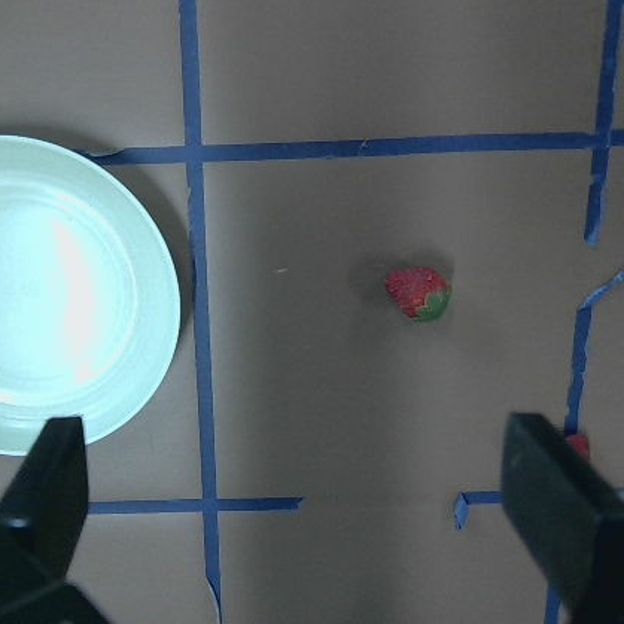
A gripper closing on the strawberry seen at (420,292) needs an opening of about 30 mm.
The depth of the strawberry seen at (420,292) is 401 mm.
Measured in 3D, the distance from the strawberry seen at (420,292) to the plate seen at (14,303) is 245 mm.
